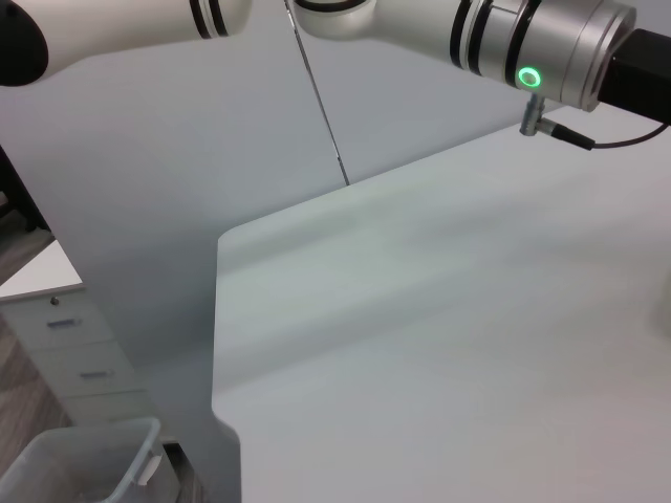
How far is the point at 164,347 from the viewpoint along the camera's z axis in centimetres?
96.0

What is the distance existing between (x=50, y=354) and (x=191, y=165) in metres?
1.050

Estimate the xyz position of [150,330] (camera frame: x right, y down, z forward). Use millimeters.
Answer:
(-285, 115, 944)

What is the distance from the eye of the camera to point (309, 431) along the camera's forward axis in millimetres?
471

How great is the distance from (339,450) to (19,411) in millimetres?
2101

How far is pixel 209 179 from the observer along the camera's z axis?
856 millimetres

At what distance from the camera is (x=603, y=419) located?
15.58 inches

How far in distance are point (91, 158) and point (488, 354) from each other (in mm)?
577

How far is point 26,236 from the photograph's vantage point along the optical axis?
3761mm

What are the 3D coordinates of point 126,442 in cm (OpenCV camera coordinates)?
(-55.2, 48.5, 163.5)

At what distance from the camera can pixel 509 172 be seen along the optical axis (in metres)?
0.765

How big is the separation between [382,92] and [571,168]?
26.9 cm

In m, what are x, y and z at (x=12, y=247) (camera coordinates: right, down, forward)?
(-1.884, -0.029, 3.656)

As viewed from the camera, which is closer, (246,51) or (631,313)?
(631,313)

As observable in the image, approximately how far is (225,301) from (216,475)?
0.519m

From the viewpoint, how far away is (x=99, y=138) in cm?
80.5

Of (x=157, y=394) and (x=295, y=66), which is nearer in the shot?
(x=295, y=66)

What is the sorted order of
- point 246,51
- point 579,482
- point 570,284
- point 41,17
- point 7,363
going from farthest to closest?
point 7,363, point 246,51, point 570,284, point 41,17, point 579,482

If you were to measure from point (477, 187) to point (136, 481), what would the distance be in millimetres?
1113

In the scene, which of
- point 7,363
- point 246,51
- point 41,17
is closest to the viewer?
point 41,17

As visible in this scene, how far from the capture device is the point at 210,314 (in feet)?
3.113

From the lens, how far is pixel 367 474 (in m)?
0.416

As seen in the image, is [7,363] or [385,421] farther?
[7,363]
